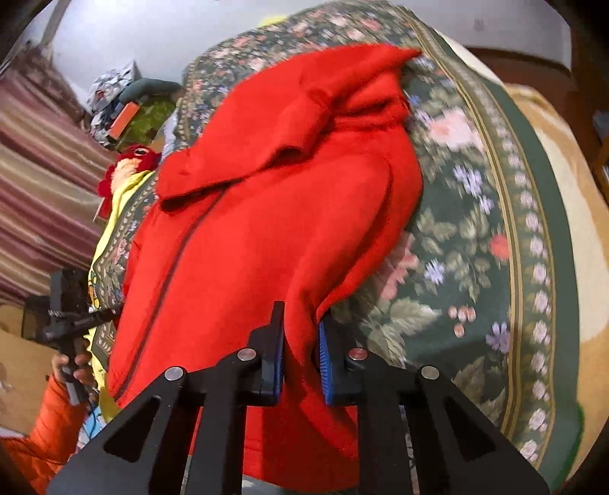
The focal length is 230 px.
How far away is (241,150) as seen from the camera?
22.2 cm

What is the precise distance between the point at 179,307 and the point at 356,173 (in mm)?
157

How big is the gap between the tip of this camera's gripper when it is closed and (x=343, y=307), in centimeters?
3.5

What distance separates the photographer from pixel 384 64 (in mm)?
180

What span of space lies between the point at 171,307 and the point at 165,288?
0.023 metres

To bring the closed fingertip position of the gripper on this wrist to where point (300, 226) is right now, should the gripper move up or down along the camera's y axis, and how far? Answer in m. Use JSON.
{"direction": "up", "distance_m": 0.052}

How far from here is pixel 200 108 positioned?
20.51 inches

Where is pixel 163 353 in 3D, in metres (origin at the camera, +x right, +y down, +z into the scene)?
(-0.093, 0.071, 0.134)

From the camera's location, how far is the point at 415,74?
21.9 centimetres

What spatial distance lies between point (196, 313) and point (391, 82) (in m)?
0.273

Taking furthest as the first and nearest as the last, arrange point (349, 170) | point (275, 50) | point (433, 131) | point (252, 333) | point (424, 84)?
point (275, 50), point (424, 84), point (433, 131), point (349, 170), point (252, 333)

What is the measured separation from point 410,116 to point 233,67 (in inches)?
21.34

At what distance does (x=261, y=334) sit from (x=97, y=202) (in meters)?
1.703

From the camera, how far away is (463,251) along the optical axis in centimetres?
12.5

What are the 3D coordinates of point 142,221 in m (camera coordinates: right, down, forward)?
(-0.305, -0.059, 0.390)

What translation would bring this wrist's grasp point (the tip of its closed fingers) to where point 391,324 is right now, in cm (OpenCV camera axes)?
(5.8, 0.8, 0.3)

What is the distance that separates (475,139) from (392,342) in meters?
0.185

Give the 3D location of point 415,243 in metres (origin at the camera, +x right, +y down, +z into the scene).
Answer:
(0.081, -0.006, 0.145)

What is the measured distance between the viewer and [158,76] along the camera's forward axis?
1.185m

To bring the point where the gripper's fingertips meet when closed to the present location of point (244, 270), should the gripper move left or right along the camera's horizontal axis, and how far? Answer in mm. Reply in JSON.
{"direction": "left", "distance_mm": 34}

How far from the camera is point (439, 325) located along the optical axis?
0.117m

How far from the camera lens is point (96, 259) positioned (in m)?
0.410

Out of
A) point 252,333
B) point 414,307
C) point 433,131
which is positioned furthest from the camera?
point 433,131

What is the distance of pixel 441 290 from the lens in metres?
0.124

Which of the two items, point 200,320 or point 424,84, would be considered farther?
point 424,84

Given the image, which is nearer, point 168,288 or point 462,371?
point 462,371

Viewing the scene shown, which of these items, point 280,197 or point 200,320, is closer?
point 200,320
